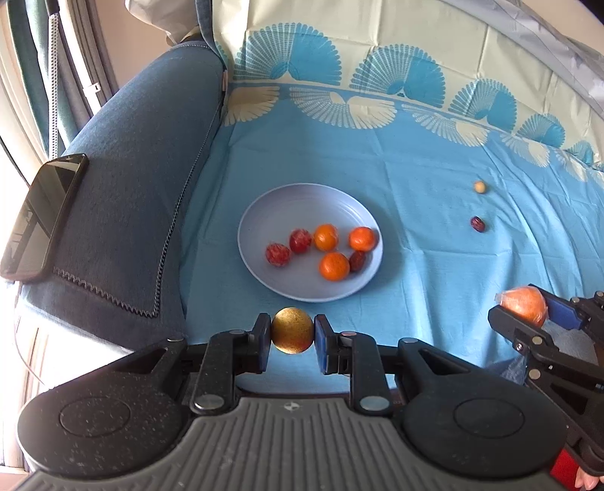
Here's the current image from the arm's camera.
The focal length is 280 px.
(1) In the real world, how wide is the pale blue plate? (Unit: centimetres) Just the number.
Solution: 20.0
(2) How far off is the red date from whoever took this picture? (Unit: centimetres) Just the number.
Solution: 42.4
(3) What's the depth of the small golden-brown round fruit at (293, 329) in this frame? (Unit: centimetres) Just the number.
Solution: 13.2
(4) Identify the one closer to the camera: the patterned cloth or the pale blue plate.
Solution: pale blue plate
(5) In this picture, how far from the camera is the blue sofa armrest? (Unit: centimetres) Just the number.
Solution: 27.5
